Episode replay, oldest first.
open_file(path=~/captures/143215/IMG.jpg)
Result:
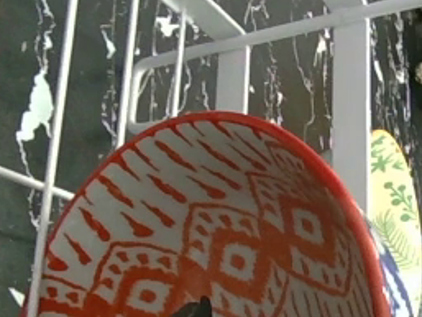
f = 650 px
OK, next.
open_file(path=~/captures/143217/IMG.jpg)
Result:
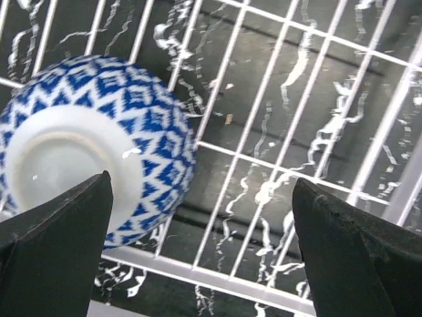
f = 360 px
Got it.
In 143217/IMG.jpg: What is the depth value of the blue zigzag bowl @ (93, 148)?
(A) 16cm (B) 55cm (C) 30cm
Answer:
(A)
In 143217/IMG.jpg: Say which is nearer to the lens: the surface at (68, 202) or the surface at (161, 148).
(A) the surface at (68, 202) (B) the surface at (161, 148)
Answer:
(A)
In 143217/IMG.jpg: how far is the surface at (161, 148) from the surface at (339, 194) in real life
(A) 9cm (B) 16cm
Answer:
(B)
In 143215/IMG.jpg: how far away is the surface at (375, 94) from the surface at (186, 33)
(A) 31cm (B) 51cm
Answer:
(A)
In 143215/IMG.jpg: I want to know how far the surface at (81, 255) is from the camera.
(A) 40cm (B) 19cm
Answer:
(B)
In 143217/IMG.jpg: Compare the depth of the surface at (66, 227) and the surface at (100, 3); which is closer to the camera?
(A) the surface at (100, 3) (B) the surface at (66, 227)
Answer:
(B)
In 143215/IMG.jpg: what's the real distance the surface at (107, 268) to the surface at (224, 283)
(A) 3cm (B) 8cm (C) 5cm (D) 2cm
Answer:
(A)
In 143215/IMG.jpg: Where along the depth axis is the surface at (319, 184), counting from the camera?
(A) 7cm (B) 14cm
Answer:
(B)
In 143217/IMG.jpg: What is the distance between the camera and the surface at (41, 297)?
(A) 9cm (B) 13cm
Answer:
(A)
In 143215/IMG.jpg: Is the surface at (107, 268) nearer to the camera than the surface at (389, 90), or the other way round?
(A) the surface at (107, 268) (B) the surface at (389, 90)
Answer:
(A)
